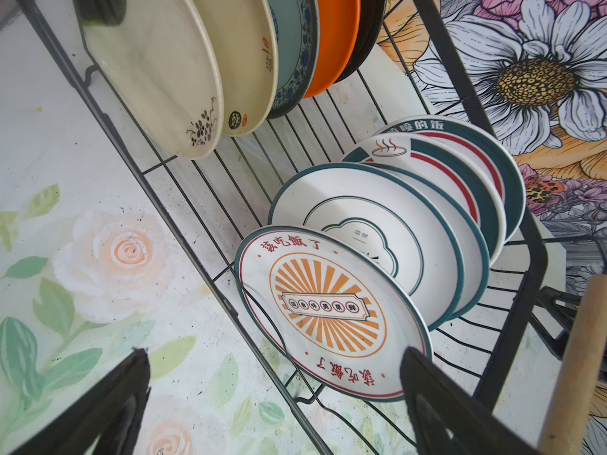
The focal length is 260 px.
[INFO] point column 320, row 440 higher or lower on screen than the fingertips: Lower.
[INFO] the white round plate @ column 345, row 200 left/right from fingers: 63 mm to the right.
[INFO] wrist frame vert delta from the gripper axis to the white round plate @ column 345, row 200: 1 mm up.
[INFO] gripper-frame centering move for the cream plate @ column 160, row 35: 79 mm to the left / 115 mm up.
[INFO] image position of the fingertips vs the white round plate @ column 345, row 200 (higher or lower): Lower.
